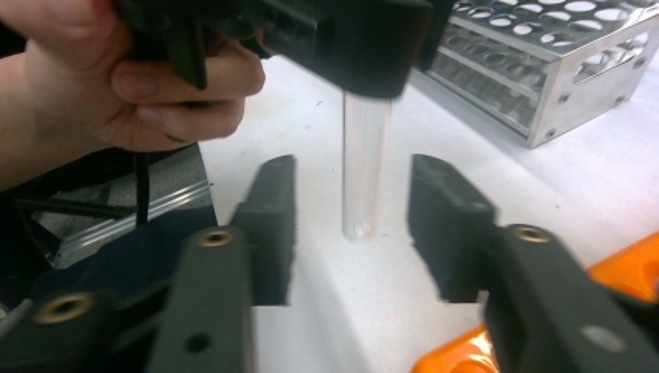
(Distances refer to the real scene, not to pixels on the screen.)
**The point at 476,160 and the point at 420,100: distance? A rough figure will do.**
They're about 94 millimetres apart.

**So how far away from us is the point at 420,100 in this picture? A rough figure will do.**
I'd estimate 324 millimetres.

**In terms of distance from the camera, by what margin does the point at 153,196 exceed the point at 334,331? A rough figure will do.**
Something like 1054 millimetres.

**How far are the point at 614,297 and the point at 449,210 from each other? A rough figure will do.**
34 millimetres or so.

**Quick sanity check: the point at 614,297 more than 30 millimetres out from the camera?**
Yes

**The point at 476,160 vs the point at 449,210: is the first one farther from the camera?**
Yes

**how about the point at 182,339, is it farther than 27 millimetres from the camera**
Yes

